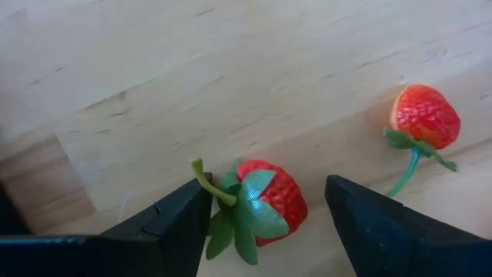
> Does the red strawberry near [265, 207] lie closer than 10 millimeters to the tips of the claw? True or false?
false
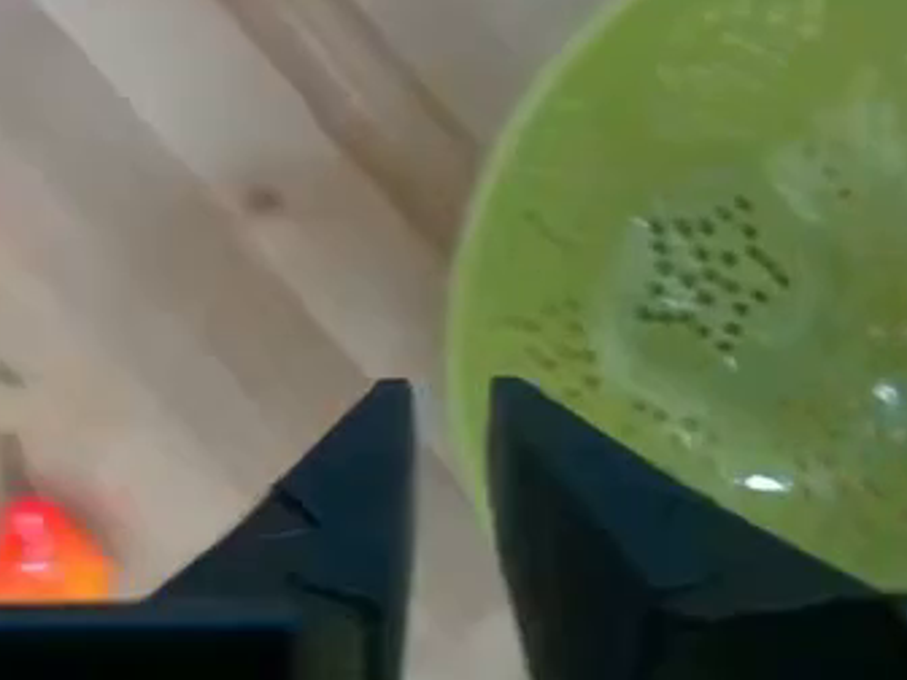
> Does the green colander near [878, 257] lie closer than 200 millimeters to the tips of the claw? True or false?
true
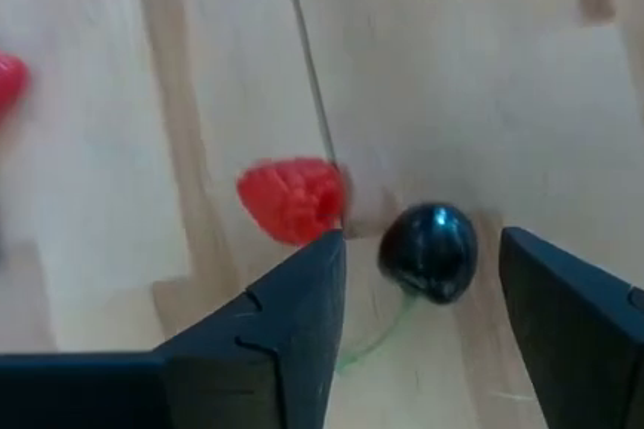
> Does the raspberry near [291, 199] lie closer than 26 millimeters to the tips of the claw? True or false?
false
